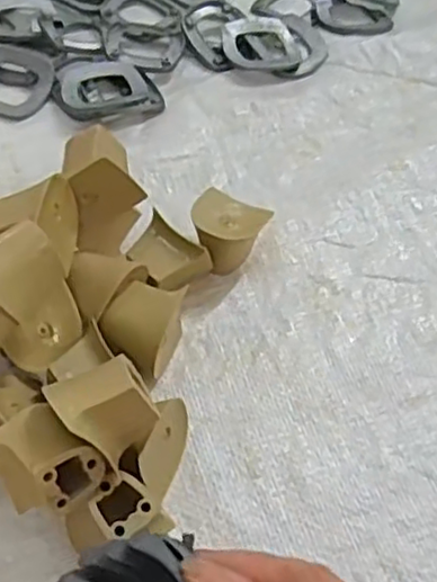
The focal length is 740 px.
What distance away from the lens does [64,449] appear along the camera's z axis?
1.049 ft

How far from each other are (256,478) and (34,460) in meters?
0.120

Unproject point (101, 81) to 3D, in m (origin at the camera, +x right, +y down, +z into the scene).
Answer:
(-0.088, -0.158, 0.556)

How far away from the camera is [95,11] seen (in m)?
0.617

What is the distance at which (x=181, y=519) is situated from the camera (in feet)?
1.204

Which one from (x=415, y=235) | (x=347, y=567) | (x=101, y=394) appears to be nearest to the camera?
(x=101, y=394)

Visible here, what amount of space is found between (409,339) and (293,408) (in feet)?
0.284

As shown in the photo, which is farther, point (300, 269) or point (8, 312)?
point (300, 269)

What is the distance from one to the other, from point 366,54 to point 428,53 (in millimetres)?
50

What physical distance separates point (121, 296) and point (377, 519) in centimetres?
17.5

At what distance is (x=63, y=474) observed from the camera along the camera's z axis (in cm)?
31.9

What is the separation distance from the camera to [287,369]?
42.1 centimetres

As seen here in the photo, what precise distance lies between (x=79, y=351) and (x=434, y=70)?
388mm

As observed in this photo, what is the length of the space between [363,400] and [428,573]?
0.314 ft

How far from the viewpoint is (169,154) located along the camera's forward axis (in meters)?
0.520

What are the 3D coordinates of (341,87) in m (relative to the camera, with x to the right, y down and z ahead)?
(0.096, -0.159, 0.583)

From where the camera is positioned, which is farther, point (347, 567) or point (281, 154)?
point (281, 154)

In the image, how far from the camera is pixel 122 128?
1.753 ft

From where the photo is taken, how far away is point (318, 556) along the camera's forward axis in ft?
1.177

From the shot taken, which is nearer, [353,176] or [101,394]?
[101,394]

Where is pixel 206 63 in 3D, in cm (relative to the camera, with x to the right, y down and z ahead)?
(-0.9, -17.9, 58.3)

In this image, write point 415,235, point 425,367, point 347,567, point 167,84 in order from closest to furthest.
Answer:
point 347,567 → point 425,367 → point 415,235 → point 167,84

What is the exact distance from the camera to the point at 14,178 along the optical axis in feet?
1.626
